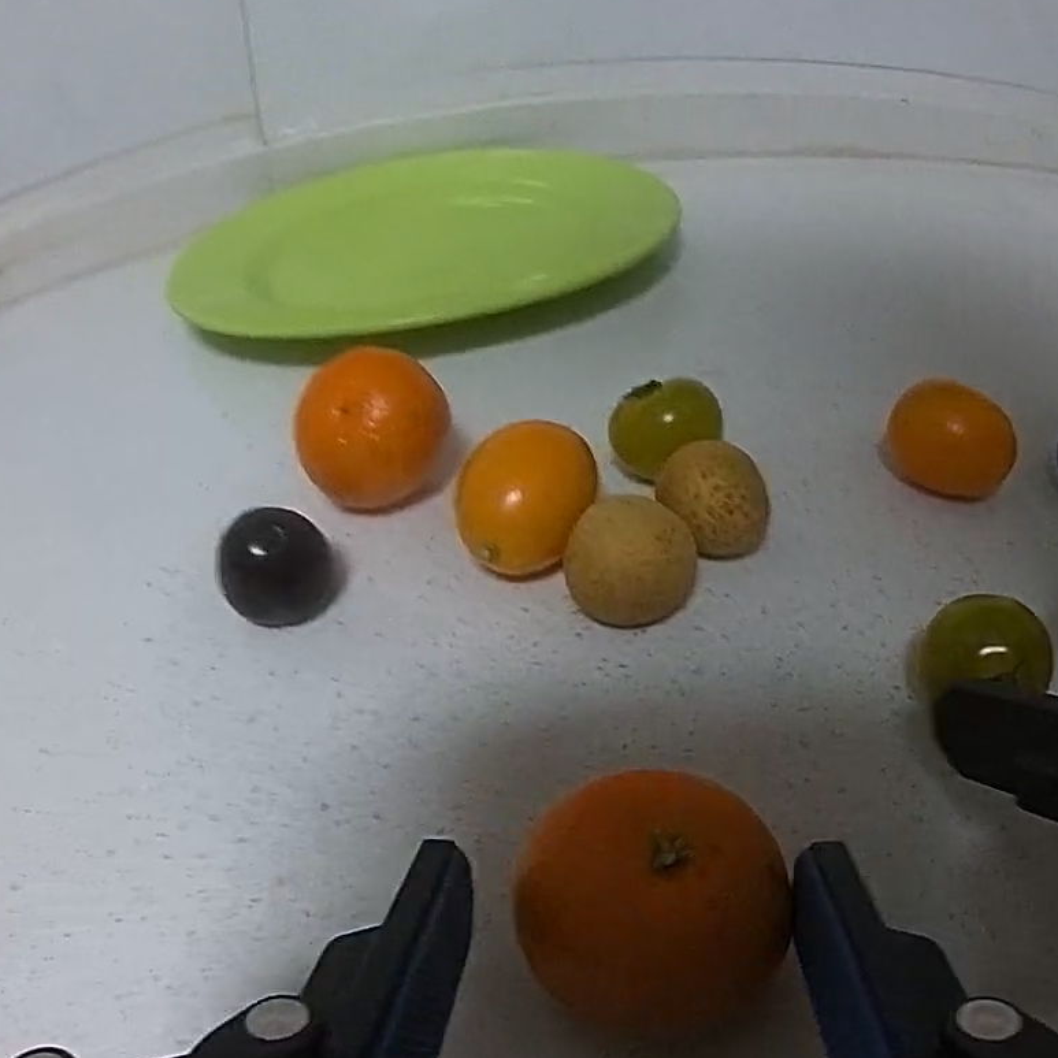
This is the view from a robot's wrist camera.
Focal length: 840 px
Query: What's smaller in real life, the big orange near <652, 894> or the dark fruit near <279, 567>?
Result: dark fruit
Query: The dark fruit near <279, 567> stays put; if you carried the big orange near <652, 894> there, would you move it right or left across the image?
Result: left
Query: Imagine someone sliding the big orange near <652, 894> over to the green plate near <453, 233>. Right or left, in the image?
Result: left
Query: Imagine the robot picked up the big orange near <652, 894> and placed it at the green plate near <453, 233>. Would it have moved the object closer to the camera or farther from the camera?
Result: farther
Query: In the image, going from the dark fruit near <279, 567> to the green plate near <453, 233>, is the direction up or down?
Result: up
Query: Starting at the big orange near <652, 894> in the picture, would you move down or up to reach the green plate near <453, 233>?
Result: up
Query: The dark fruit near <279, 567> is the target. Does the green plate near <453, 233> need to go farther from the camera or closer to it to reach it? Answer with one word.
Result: closer
